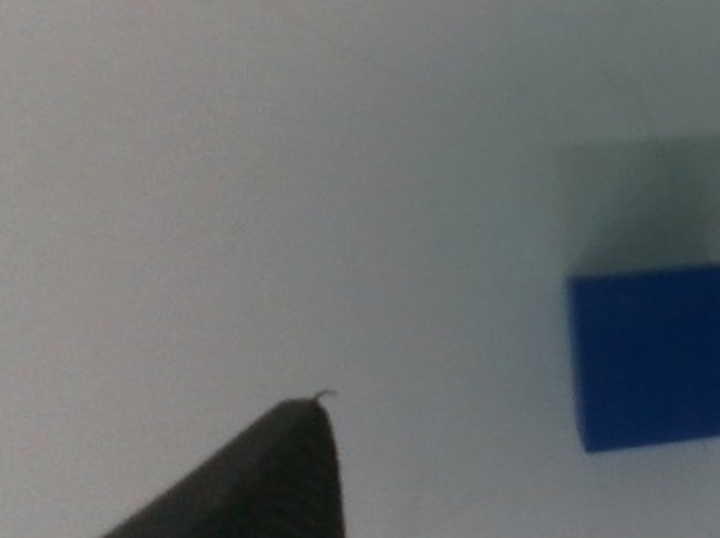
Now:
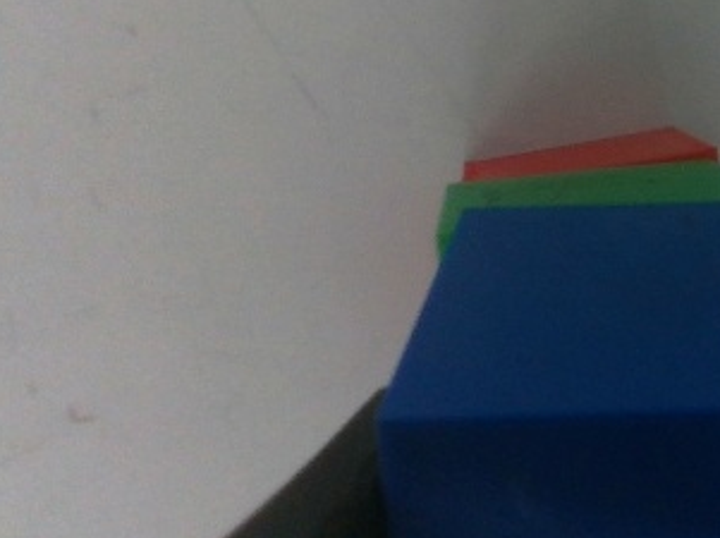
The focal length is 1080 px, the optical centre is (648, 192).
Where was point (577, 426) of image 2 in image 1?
moved
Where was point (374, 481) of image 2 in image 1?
on the gripper
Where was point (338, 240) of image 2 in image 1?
out of view
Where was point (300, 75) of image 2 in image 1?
out of view
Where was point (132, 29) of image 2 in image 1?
out of view
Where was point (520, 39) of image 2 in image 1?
out of view
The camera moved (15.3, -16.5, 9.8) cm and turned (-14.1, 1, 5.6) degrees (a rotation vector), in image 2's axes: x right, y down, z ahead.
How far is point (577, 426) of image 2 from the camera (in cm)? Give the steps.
Match in image 1: it moved, so can't triangulate
Depth by eye ≈ 9.2 cm
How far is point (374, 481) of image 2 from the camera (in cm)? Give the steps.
Match in image 1: it moves with the camera, so can't triangulate
Depth by eye ≈ 9.7 cm
